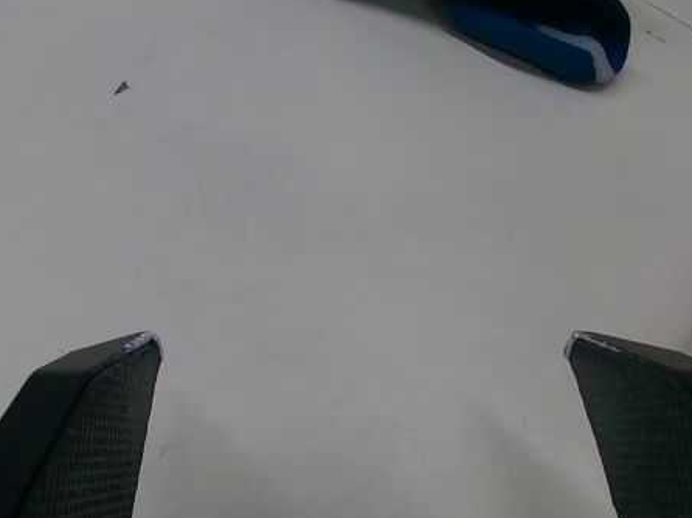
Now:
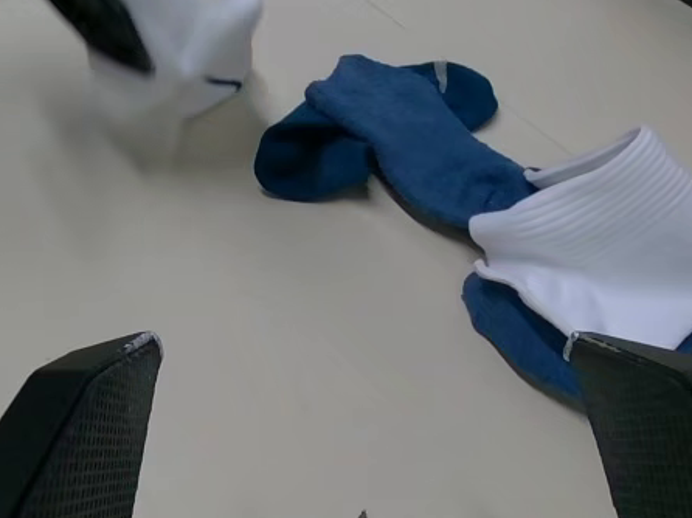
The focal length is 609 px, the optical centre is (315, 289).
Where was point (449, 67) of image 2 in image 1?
out of view
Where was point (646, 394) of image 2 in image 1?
on the gripper
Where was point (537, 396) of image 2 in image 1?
out of view
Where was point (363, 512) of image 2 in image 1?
[123, 81]
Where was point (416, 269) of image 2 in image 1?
out of view
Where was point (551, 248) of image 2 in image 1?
out of view
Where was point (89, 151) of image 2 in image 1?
out of view
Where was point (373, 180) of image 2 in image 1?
out of view
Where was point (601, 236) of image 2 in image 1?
out of view
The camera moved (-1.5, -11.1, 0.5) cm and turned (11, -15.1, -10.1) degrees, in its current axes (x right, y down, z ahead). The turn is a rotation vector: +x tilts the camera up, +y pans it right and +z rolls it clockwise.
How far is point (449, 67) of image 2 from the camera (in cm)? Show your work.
Same point in image 1: out of view, so can't triangulate
Depth by eye ≈ 38.3 cm
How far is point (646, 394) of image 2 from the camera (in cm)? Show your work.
Same point in image 1: it moves with the camera, so can't triangulate
Depth by eye ≈ 8.0 cm
